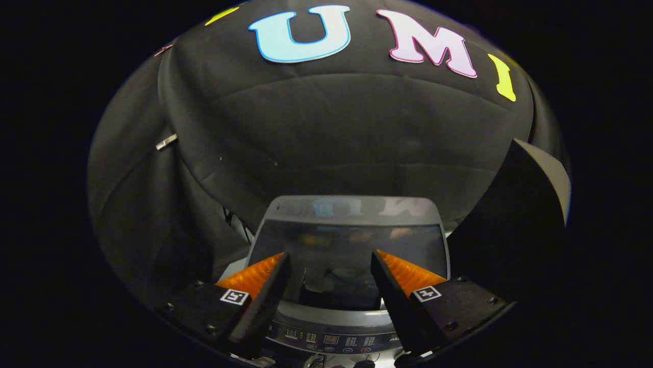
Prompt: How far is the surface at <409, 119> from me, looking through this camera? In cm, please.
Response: 46.3 centimetres

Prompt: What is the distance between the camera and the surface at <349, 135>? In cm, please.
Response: 52.6 centimetres

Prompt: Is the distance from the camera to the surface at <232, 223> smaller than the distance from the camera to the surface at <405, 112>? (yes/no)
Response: No

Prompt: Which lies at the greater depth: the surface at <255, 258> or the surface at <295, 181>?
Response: The surface at <295, 181>

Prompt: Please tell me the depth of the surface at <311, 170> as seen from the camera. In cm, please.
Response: 63.0 centimetres

